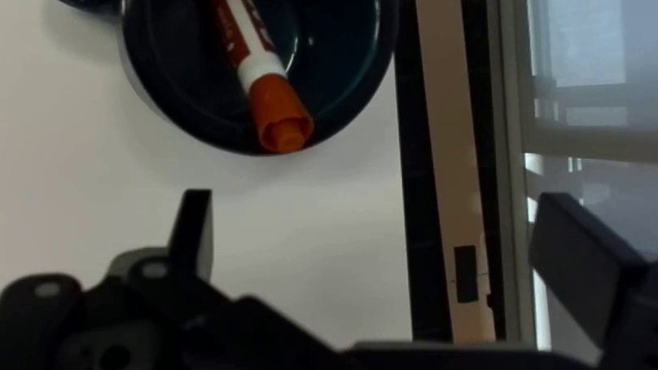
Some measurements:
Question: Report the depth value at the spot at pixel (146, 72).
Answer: 19.5 centimetres

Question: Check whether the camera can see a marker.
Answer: Yes

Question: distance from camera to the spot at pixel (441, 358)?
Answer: 9.9 centimetres

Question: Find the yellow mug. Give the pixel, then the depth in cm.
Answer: This image doesn't seem to have a yellow mug in it.

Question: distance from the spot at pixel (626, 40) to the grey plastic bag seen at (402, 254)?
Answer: I'd need a view that shows the grey plastic bag, and this one doesn't.

